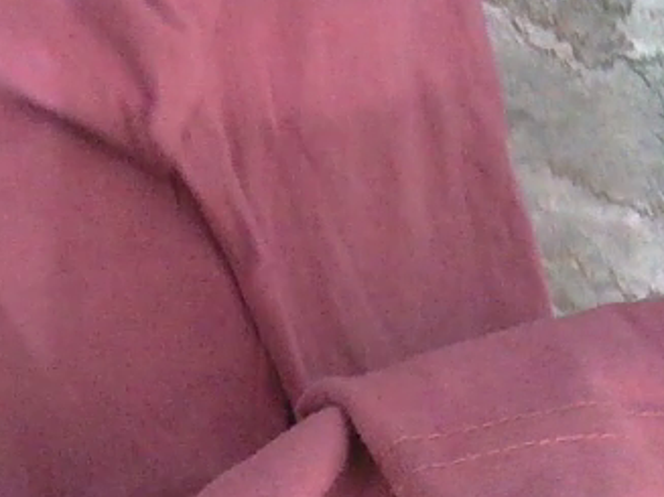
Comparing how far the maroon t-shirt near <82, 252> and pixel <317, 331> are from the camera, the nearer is the maroon t-shirt near <82, 252>.
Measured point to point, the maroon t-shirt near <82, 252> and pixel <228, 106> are 56 mm apart.
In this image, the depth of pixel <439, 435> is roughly 114 mm.
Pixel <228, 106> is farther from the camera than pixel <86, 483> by 38 mm.
